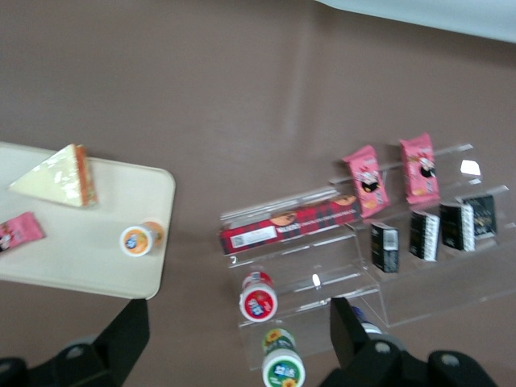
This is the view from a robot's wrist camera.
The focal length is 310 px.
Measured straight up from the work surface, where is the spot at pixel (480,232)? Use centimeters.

Its height is 11.9 cm.

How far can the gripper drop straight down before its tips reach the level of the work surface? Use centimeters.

The tips are 47.2 cm up.

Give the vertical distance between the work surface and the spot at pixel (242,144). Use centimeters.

It's 0.0 cm up.

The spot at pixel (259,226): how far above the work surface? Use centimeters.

Its height is 11.3 cm.

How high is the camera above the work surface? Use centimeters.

The camera is at 62.5 cm.

